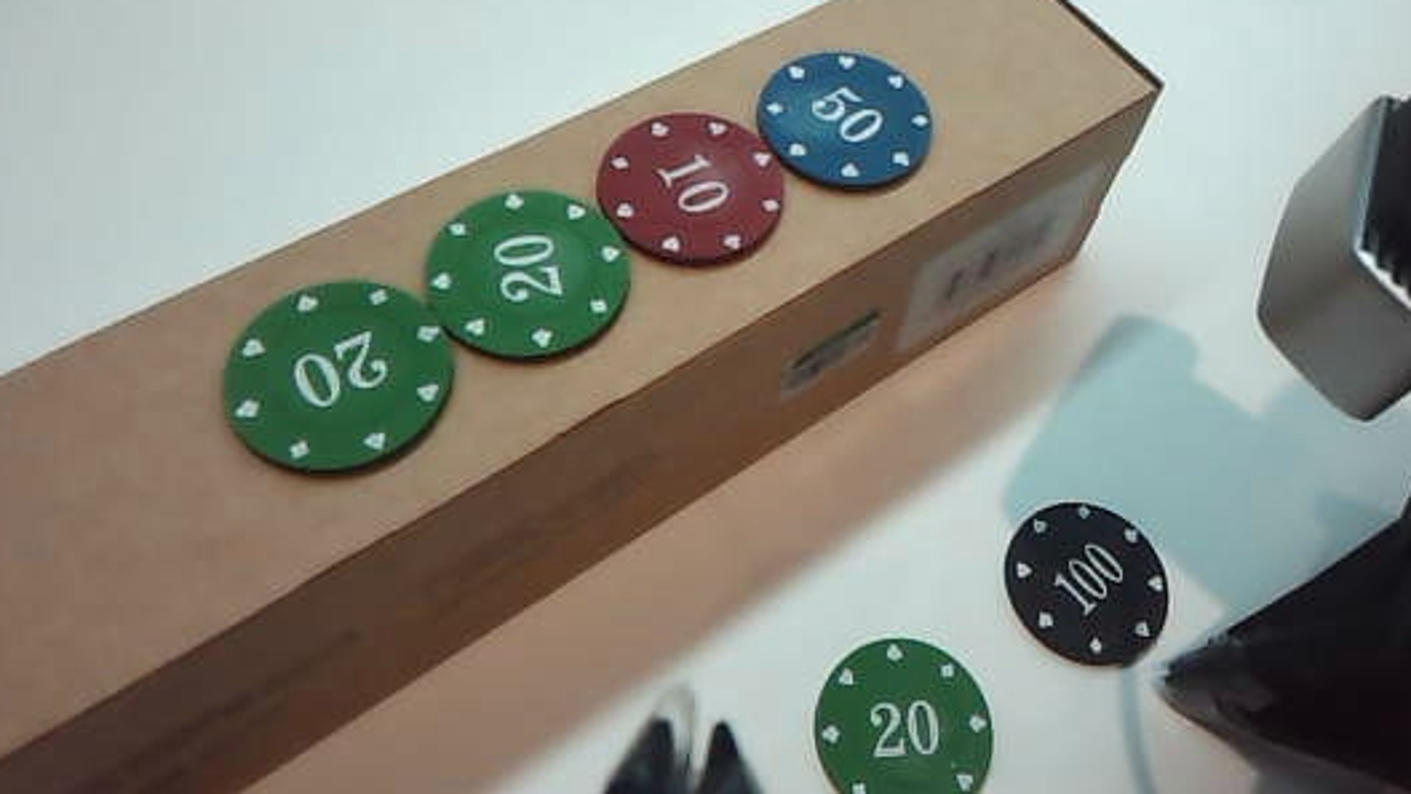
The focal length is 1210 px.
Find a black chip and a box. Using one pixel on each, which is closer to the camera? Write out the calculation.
Black chip: at (1086, 578), depth ≈ 28.7 cm
Box: at (167, 610), depth ≈ 19.4 cm
Comparison: 19.4 < 28.7
Closer to the camera: box
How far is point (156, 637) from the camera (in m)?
0.191
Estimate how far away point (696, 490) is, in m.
0.281
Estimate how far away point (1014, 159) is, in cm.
26.8
